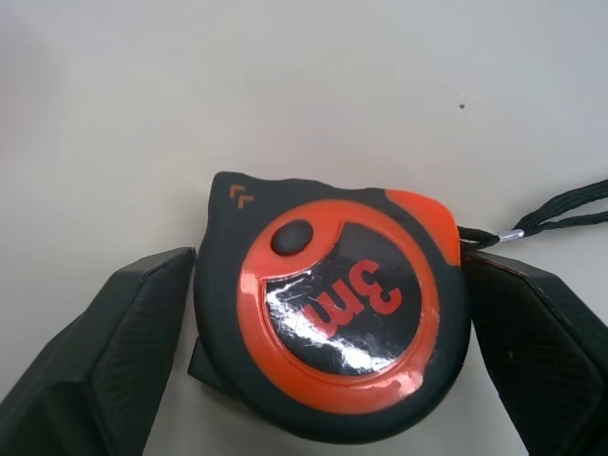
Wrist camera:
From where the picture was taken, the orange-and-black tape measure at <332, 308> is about 7.7 cm away.
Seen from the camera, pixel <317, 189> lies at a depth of 9.0 cm.
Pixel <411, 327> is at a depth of 7.7 cm.
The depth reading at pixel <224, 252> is 8.1 cm.
